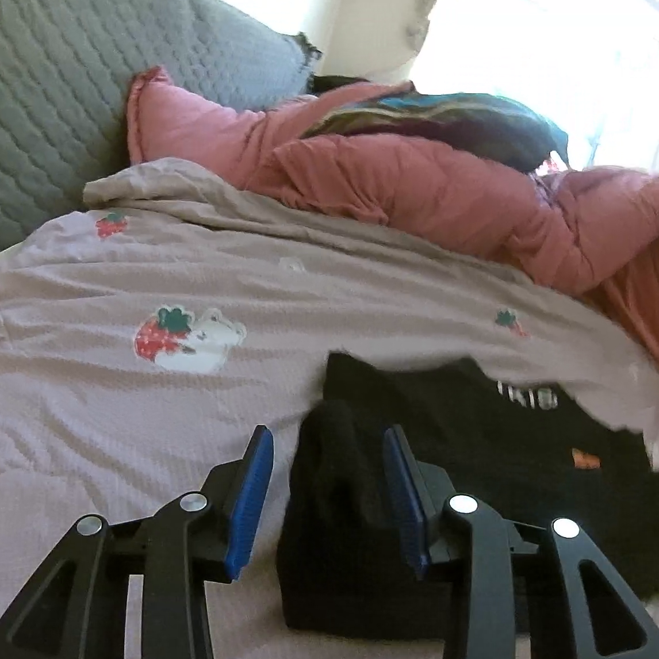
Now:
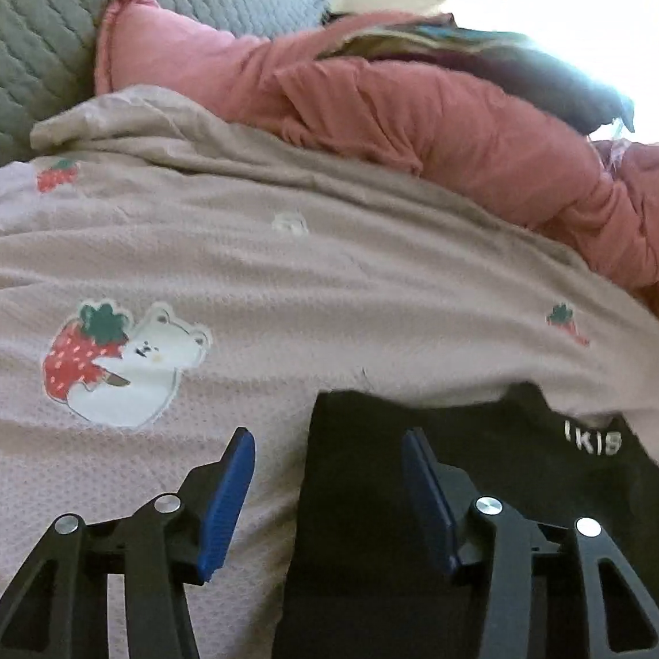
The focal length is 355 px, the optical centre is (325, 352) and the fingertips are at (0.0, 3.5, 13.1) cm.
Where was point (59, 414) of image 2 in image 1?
[150, 366]
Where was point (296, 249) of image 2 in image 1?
[298, 280]
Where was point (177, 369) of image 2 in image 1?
[227, 345]
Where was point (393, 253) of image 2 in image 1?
[367, 282]
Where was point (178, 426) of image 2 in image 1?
[230, 373]
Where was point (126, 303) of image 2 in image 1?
[190, 308]
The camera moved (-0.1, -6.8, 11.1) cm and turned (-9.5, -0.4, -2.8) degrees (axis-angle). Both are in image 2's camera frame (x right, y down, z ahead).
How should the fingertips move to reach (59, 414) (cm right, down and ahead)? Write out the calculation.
Match in image 1: (150, 366)
Lens distortion: too large to triangulate
Depth by eye ≈ 14.0 cm
Right of the camera ≈ -13.5 cm
Down from the camera ≈ 3.2 cm
Offset = (right, down, depth) - fingertips = (-13.5, 3.2, 14.0) - (0.0, 3.5, 13.1) = (-13.5, -0.3, 0.9) cm
Between the fingers? no
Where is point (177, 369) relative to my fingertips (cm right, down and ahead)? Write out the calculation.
Match in image 1: (227, 345)
Lens distortion: small
Without the rotation = (227, 345) rotated by (9.5, 0.4, 2.8) degrees = (230, 281)
Disparity in y = 281 - 369 = -88 px
Pixels from centre = 281 - 352 = -71 px
Depth = (focal length * move down - pixels from centre * move ahead) / disparity = (355 * (-6.8) - (-71) * 11.1) / (-88) = (-2414 - (-788.1)) / (-88) = -1625.9 / (-88) = 18.5 cm
Right of the camera ≈ -8.2 cm
Down from the camera ≈ 1.0 cm
Offset = (right, down, depth) - fingertips = (-8.2, 1.0, 18.5) - (0.0, 3.5, 13.1) = (-8.2, -2.5, 5.4) cm
Between the fingers? no
